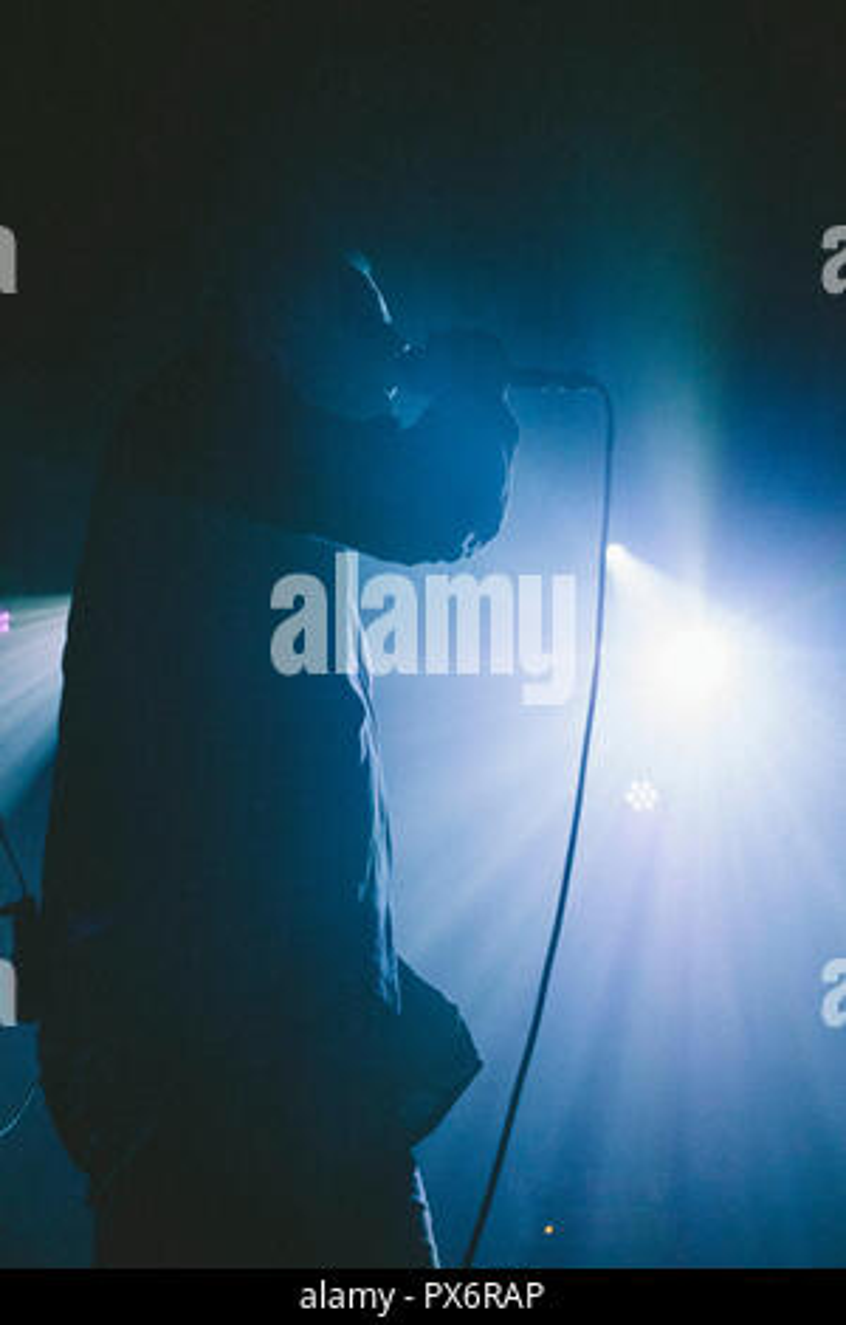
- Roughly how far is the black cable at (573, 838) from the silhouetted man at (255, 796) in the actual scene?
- 0.52m.
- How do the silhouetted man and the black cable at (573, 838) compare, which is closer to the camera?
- The silhouetted man.
